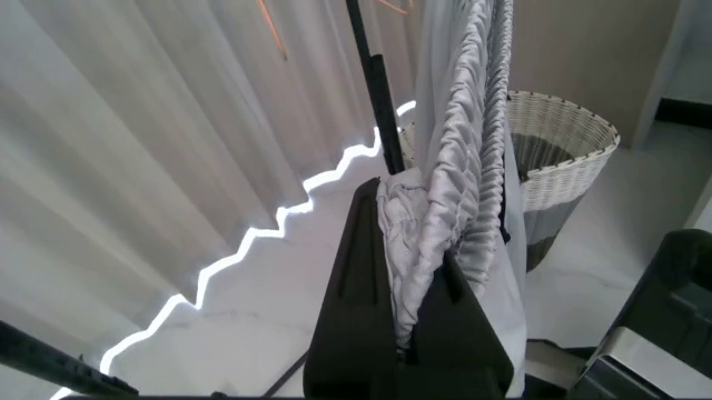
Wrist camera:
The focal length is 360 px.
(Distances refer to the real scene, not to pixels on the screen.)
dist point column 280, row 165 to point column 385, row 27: 0.74 metres.
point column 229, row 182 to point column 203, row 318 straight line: 0.51 metres.
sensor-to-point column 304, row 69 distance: 1.37 metres.
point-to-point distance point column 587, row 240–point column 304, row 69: 1.14 metres.
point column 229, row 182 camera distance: 1.34 metres.
